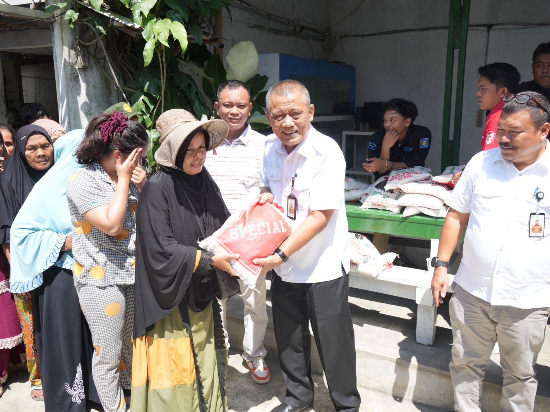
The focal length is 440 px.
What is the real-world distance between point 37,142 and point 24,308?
41.5 inches

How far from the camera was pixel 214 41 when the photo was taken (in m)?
3.98

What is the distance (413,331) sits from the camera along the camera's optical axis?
10.1ft

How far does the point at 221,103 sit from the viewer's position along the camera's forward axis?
284cm

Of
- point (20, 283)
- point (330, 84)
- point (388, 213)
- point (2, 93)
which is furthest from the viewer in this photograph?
point (330, 84)

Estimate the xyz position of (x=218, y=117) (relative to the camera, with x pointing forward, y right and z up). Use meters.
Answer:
(3.71, -0.47, 0.75)

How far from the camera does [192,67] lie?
3.84 meters

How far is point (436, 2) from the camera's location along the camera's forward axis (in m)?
6.19

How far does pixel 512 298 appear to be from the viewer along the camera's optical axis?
1.96 metres

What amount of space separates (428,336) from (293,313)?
1.06 meters

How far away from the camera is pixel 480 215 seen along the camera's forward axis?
2.05 m

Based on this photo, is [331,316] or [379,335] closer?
[331,316]

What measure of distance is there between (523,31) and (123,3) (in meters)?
5.01

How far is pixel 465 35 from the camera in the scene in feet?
12.4

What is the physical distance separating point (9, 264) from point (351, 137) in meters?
5.42

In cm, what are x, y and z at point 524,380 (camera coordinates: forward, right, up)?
(205, 118, -83)

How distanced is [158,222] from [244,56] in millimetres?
2346

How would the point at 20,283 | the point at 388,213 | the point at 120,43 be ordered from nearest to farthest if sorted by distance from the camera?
1. the point at 20,283
2. the point at 388,213
3. the point at 120,43

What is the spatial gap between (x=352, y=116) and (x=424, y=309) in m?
4.63

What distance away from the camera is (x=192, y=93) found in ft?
12.7

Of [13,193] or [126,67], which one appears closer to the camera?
[13,193]

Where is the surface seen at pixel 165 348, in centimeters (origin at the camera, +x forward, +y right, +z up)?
(212, -53, -69)

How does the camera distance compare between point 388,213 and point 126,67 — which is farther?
point 126,67
